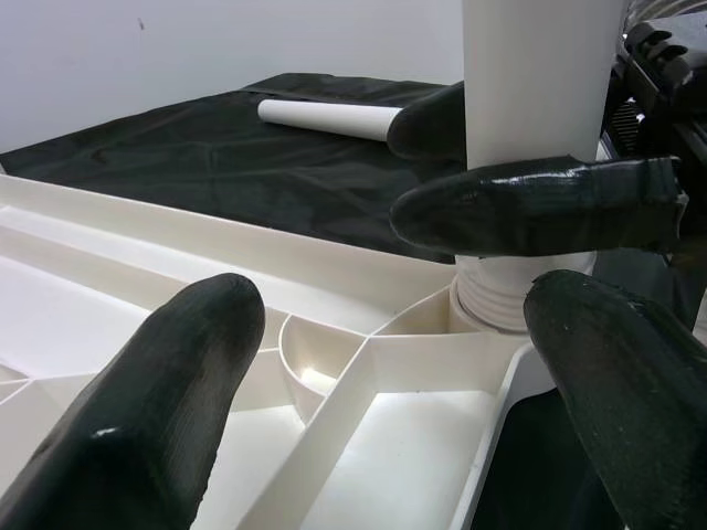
Q1. What distance is there between the corner socket located at 503,299 and pixel 171,212?
A1. 0.185 m.

Q2. What distance is there between pixel 644,470 and pixel 319,214?
A2. 0.251 m.

Q3. What distance is there between pixel 624,223 and pixel 125,163?
A3. 0.405 m.

Q4. What distance is there between pixel 556,247 and pixel 675,165?
A4. 0.034 m.

Q5. Work out how far pixel 125,163 is from the camera's viewpoint.
A5. 0.399 m.

